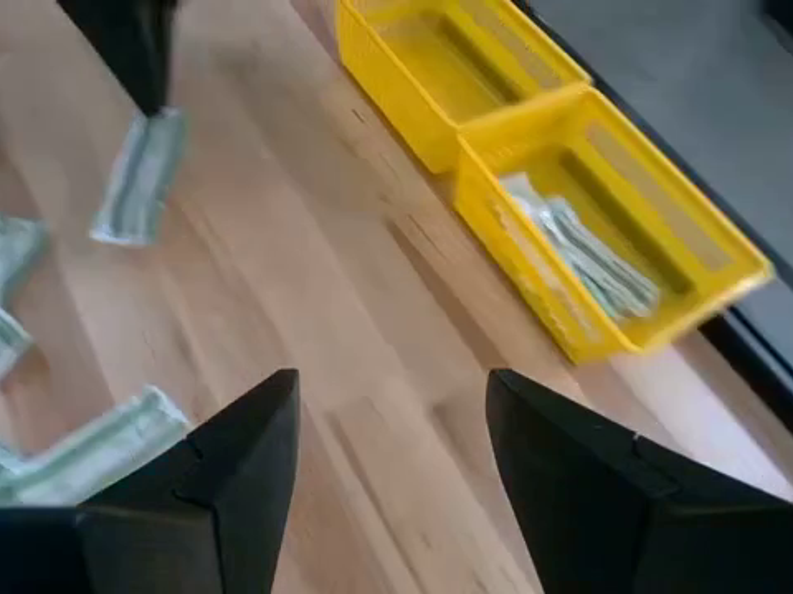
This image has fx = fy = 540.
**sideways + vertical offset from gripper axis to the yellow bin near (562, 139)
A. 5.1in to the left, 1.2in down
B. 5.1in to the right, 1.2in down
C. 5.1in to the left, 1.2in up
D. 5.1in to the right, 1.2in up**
D.

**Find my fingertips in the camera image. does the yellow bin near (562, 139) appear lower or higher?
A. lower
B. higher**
B.

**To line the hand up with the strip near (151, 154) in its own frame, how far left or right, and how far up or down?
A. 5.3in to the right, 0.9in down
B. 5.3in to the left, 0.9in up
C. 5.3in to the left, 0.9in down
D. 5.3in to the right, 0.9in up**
B.

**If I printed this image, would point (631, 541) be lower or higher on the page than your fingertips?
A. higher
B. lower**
B.

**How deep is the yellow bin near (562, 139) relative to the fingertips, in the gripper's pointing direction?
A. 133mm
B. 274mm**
B.

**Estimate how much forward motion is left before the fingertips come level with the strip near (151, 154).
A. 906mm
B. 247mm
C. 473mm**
B.

